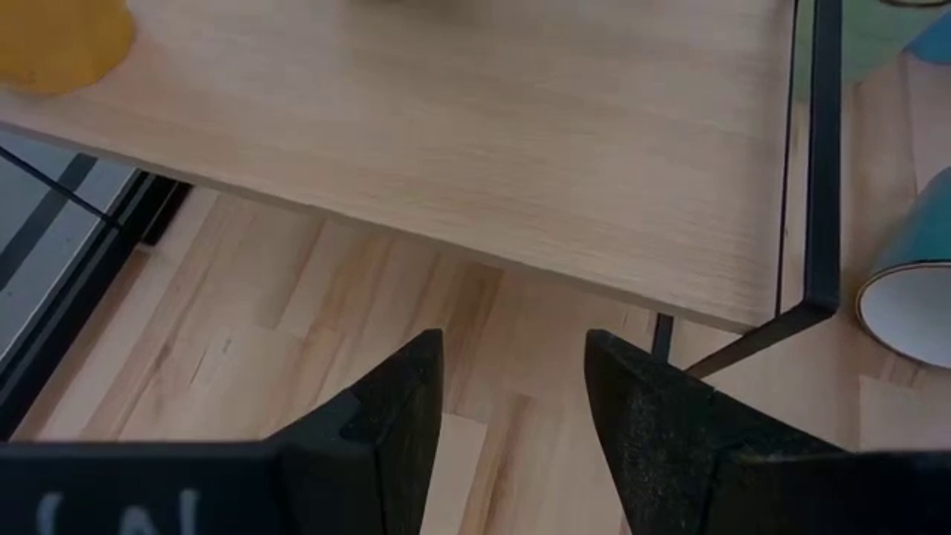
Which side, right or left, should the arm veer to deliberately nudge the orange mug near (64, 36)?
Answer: Left.
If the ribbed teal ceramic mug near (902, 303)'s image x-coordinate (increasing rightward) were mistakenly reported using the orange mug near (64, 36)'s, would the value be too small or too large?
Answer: Too small.
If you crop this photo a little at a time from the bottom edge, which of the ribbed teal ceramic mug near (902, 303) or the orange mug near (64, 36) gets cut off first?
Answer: The ribbed teal ceramic mug.
